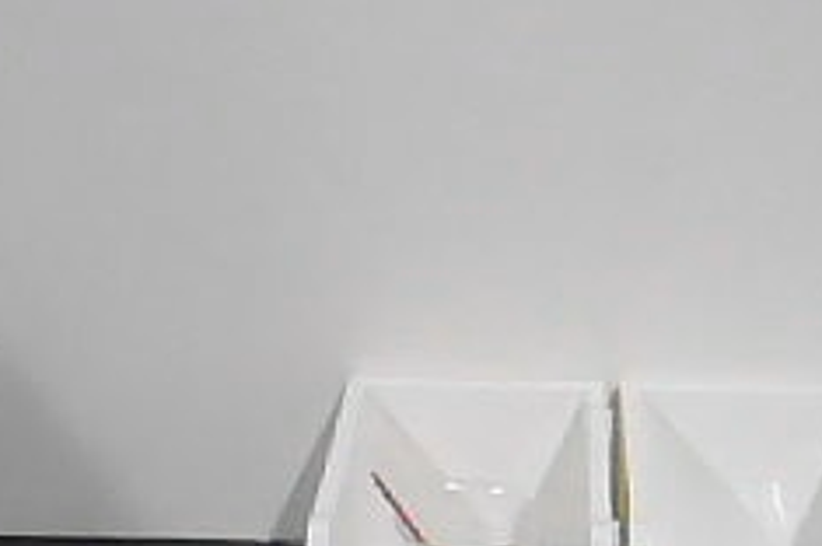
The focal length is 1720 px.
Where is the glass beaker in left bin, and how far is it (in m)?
(463, 533), 1.041 m
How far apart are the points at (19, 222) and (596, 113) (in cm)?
34.0
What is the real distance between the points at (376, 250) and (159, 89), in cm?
15.1
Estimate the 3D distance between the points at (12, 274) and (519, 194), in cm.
30.1
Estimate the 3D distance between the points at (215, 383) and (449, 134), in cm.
20.8
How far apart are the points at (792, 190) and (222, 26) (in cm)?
33.1
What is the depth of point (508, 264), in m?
0.998
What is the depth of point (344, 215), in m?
0.989
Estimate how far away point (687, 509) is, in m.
1.044
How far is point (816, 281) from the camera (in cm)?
99.2
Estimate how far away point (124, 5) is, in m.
0.945
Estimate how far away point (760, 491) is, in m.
1.035
